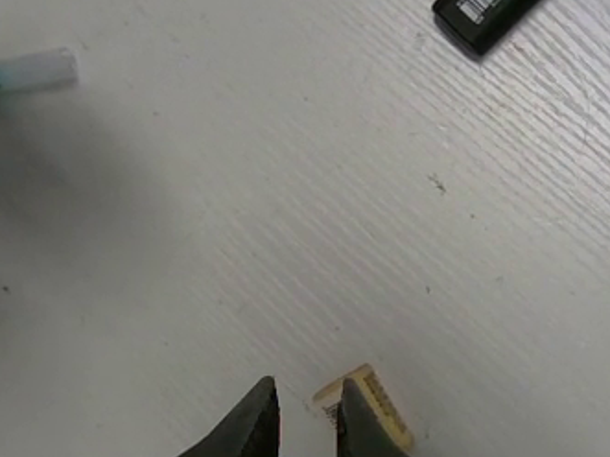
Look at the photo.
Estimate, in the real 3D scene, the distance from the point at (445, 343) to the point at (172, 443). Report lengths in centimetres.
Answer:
11.3 cm.
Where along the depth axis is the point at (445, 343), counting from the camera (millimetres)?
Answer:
250 mm.
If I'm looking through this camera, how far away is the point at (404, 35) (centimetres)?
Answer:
25.5 cm.
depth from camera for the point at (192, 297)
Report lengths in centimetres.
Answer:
27.5 cm.
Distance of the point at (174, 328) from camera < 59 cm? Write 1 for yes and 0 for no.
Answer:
1
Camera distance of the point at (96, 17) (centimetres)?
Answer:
28.5 cm.
